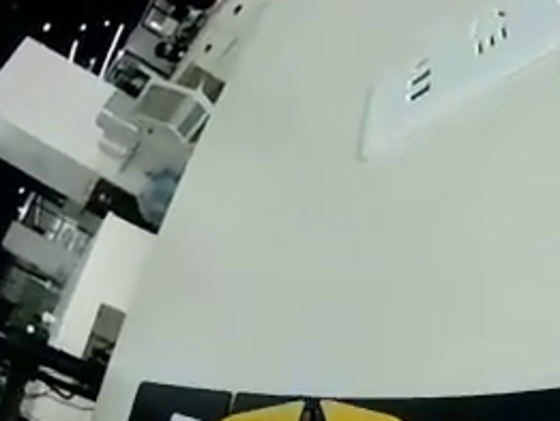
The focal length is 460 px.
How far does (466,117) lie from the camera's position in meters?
0.146

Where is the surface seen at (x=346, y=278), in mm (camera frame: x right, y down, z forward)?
(24, 25, 164)

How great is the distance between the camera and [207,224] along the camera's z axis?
0.374m

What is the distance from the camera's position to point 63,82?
4.170 metres

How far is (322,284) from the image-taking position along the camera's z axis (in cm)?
17.5

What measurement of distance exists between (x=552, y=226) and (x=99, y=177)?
439.5cm

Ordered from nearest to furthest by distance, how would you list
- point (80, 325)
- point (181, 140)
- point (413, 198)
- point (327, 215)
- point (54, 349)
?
point (413, 198), point (327, 215), point (54, 349), point (80, 325), point (181, 140)

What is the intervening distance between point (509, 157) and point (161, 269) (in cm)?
38.9

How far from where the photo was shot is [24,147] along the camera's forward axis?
4030 millimetres

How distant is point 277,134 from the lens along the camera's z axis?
0.329 m

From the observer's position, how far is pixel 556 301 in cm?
8.6

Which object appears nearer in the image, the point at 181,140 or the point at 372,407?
the point at 372,407

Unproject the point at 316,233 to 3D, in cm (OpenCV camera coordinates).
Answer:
(1.6, 1.0, 20.2)

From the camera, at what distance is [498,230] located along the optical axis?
0.111 m

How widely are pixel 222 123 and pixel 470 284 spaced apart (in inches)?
19.19

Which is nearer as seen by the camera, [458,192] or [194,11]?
[458,192]

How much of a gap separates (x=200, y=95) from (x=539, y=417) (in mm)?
3101

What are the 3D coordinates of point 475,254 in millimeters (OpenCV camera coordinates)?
(53, 12, 115)

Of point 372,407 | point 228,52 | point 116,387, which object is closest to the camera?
point 372,407

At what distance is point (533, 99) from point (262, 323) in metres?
0.146

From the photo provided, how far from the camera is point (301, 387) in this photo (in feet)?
0.504

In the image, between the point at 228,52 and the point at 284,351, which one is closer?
the point at 284,351

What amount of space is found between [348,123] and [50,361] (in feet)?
1.840
